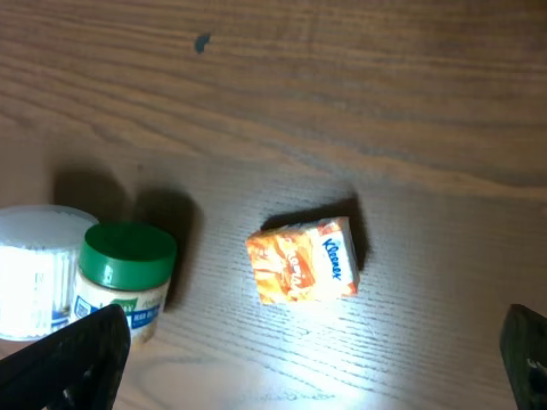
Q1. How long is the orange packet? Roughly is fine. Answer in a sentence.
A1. It's 73 mm long.

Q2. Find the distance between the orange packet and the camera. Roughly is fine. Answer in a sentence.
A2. That's 252 mm.

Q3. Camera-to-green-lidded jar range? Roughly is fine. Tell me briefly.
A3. Depth: 256 mm.

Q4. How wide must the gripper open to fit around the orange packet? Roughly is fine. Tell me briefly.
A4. 52 mm, roughly.

